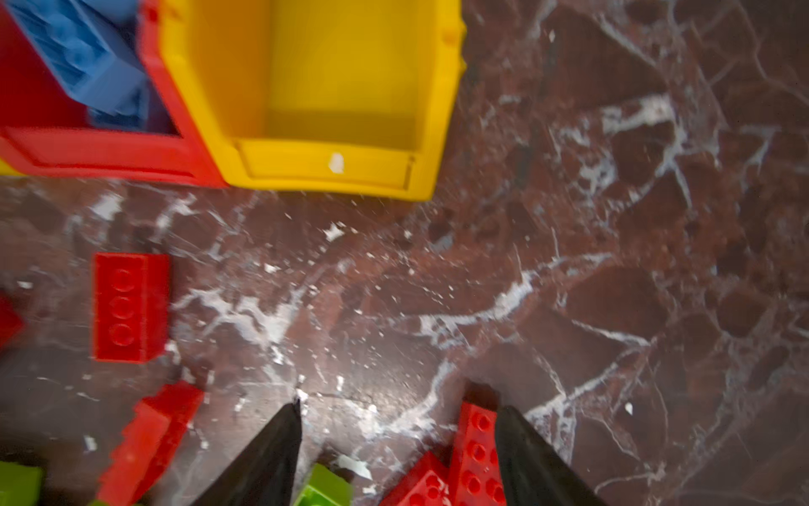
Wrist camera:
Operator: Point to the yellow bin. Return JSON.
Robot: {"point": [341, 161]}
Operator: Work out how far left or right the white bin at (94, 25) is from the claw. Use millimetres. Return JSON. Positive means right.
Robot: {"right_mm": null}
